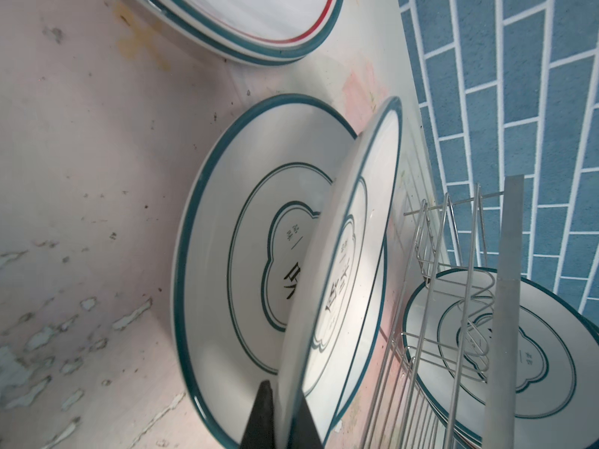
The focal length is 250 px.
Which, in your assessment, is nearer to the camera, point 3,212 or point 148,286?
point 3,212

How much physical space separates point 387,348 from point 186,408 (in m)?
0.249

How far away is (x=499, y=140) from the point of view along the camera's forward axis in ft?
1.372

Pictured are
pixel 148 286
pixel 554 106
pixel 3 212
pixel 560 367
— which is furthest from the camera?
pixel 554 106

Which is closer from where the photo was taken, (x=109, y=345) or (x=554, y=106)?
(x=109, y=345)

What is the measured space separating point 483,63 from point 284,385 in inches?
17.70

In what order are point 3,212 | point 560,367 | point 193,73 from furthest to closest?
point 560,367, point 193,73, point 3,212

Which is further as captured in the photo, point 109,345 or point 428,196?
point 428,196

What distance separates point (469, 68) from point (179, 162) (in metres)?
0.418

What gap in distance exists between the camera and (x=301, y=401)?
7.0 centimetres

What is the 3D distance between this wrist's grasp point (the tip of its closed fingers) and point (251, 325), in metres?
0.049

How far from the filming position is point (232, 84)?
0.453 feet

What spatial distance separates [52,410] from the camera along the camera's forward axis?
0.243ft

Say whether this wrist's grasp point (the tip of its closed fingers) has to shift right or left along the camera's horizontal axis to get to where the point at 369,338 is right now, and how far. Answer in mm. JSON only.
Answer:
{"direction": "right", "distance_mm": 69}

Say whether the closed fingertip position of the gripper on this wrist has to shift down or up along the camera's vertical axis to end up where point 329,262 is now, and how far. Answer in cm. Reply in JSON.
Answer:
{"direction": "up", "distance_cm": 4.8}

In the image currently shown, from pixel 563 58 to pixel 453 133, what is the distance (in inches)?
4.91

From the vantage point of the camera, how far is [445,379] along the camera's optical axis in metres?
0.269

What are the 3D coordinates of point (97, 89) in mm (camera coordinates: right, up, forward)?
(-74, 46, 90)

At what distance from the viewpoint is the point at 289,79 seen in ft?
0.571

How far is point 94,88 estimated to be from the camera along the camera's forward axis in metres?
0.089

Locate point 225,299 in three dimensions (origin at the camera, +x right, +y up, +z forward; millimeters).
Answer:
(-37, -35, 119)

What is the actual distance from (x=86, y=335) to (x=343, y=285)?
0.125 meters

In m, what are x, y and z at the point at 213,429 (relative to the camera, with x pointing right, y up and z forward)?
(-0.036, -0.081, 0.097)

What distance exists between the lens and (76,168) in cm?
8.3

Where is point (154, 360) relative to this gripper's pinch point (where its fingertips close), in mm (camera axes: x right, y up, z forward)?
(-54, 3, 11)

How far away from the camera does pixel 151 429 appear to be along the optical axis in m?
0.097

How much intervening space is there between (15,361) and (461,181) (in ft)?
1.892
